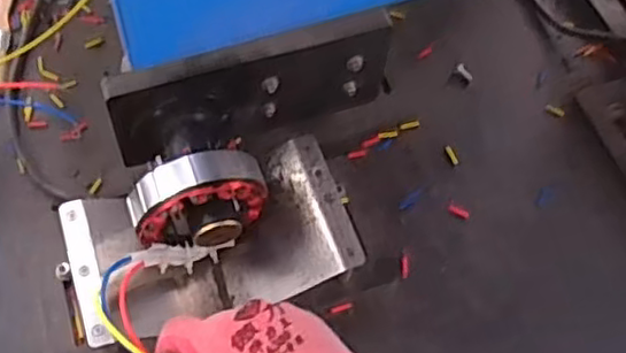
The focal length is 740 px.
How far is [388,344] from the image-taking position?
0.527 meters

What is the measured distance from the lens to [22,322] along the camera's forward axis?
496 mm

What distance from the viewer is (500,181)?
591 mm

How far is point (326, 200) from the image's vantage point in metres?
0.497

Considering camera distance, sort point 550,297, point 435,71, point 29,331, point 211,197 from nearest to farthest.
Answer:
point 211,197 → point 29,331 → point 550,297 → point 435,71

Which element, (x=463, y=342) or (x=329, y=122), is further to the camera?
(x=329, y=122)

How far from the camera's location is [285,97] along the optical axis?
519 mm

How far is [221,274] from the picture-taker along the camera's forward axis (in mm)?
508

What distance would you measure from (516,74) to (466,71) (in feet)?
0.138

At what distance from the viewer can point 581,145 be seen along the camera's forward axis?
600 millimetres

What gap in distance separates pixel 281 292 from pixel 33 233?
0.635ft

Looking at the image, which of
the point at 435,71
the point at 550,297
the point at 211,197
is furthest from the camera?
the point at 435,71

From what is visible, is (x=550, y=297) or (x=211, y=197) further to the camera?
(x=550, y=297)

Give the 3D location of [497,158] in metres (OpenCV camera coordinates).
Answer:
(0.142, -0.015, 0.600)

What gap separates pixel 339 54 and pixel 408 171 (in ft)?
0.395

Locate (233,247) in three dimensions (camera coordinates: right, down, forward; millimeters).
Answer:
(-55, 49, 511)

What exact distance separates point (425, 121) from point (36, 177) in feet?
1.018

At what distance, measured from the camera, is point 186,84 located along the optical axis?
47.2 centimetres

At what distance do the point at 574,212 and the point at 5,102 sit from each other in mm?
447

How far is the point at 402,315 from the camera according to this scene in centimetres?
53.7

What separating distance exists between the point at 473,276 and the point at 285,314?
0.696 ft

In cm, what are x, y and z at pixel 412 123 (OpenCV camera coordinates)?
(7.8, -4.2, 60.4)

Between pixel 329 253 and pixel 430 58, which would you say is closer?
pixel 329 253
